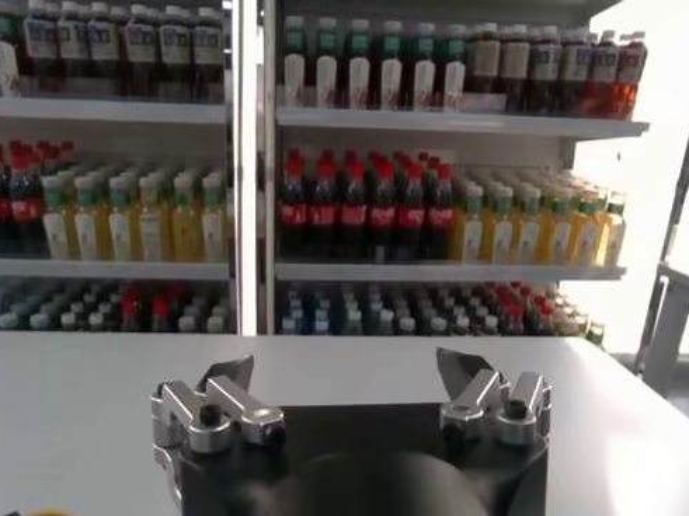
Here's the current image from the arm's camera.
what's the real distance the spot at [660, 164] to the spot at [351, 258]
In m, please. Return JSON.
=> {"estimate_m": 1.226}
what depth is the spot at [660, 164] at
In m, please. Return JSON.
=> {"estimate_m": 1.624}
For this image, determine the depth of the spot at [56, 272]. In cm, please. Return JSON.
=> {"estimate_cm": 106.5}
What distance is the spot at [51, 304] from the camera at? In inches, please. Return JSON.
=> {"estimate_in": 46.5}
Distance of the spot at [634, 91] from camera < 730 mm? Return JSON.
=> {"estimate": false}
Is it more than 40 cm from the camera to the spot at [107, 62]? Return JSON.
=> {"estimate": true}
